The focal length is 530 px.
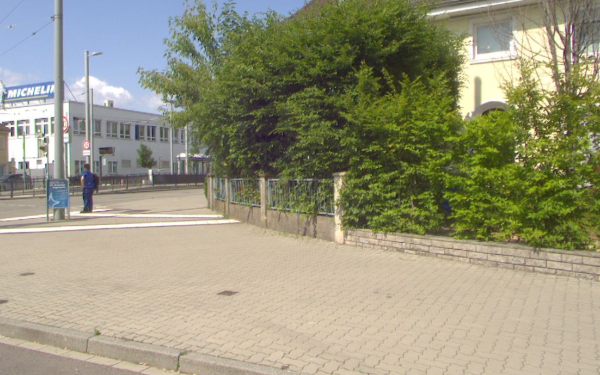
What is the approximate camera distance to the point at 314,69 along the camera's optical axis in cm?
993

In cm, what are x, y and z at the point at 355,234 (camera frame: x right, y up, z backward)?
(95, -78, -952)

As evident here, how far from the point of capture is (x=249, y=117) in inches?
501

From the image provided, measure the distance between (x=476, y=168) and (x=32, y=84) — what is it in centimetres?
6815

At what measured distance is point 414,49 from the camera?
10496 mm

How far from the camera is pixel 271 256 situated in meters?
8.49

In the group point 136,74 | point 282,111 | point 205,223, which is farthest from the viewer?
point 136,74

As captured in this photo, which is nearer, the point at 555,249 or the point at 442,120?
the point at 555,249

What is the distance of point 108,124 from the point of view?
68.5m

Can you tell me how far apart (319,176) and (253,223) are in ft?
11.0

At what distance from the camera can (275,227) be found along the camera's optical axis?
12161 mm

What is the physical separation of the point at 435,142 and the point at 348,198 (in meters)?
2.00

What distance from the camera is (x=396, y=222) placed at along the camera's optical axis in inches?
352

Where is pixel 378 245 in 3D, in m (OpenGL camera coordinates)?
(1.27, -0.91, -9.04)

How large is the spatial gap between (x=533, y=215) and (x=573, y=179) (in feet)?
2.00

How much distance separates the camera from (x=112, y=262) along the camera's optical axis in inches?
320

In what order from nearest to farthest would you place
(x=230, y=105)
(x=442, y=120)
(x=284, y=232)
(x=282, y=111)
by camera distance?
(x=442, y=120) < (x=282, y=111) < (x=284, y=232) < (x=230, y=105)

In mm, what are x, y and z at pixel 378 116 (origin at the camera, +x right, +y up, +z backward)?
(1236, 1107, -8741)

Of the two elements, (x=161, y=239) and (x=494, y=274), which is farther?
(x=161, y=239)

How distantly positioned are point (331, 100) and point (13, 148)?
2664 inches

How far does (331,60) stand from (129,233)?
5879 millimetres

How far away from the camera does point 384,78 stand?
34.4 ft
